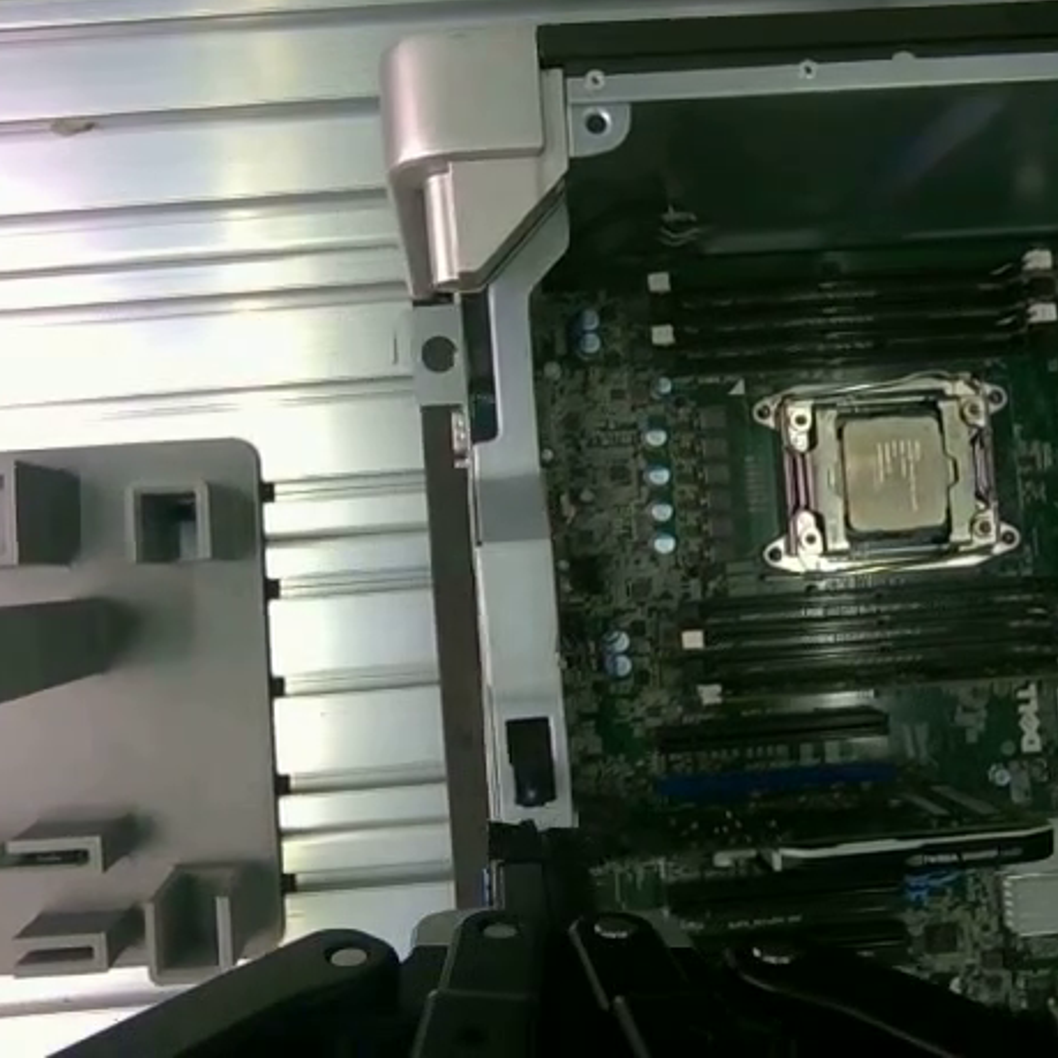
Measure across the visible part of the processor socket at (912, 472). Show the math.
True size ≈ 8.3 cm
Opposite edges: (784, 481), (991, 467)
Size in the image = √((991 - 784)² + (481 - 467)²) = 207 px
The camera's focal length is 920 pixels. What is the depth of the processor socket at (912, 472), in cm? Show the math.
Distance from the camera = focal length · true size / size in the image = 920 · 8.3 / 207 = 36.9 cm
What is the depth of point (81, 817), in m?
0.360
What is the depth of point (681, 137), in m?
0.238
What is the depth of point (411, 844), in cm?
36.9
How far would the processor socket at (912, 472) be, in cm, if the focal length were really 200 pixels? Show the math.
Distance from the camera = focal length · true size / size in the image = 200 · 8.3 / 207 = 8.0 cm
